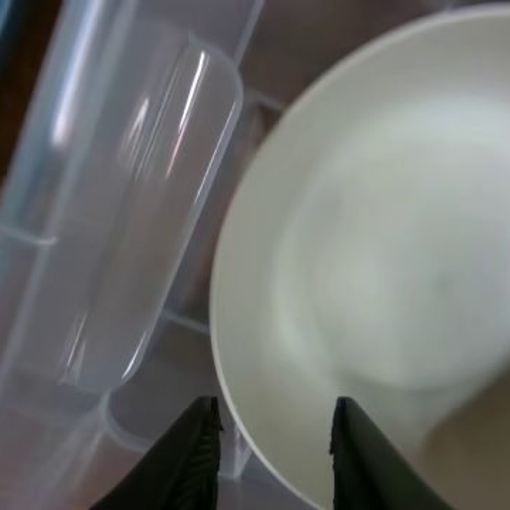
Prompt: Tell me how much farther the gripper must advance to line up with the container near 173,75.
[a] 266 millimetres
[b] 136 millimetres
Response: b

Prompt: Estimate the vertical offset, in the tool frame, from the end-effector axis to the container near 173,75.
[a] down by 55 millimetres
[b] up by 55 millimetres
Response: b

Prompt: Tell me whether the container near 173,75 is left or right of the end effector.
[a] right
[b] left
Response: b

